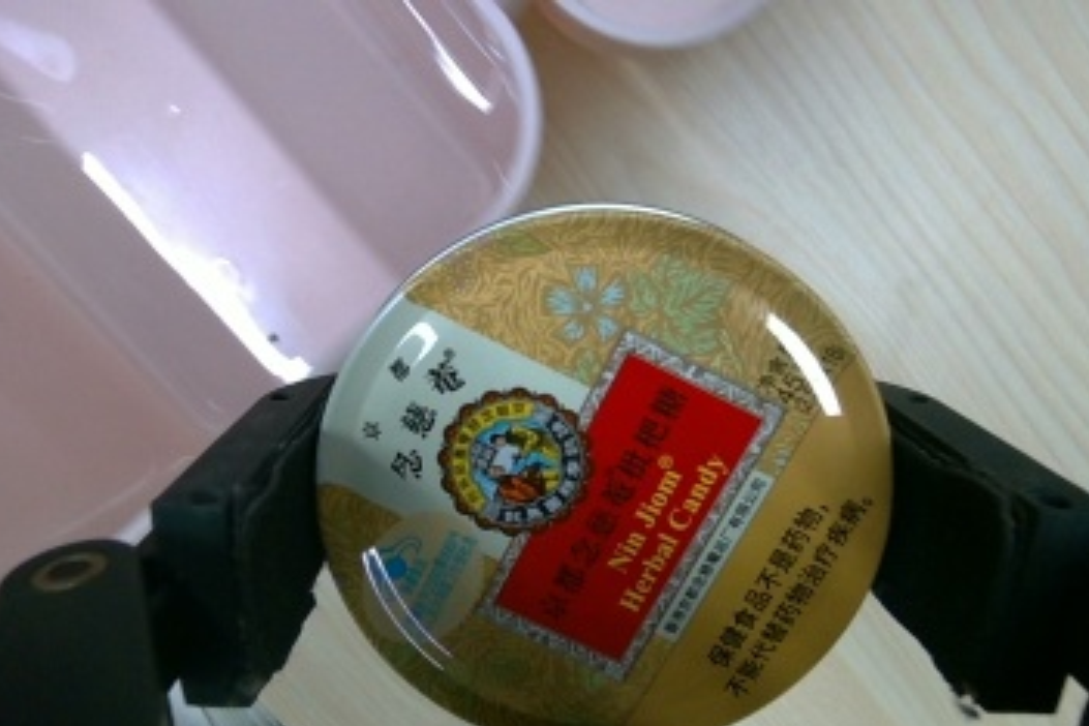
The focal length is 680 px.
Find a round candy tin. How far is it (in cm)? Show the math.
Location: (606, 463)
Edges: (321, 473), (888, 473)
Apparent size = 888 - 321 = 567 px
Physical size ≈ 6.1 cm
Distance = focal length * physical size / apparent size = 680 * 6.1 / 567 = 7.3 cm
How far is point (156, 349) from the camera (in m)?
0.240
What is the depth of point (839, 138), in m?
0.237
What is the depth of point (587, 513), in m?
0.072
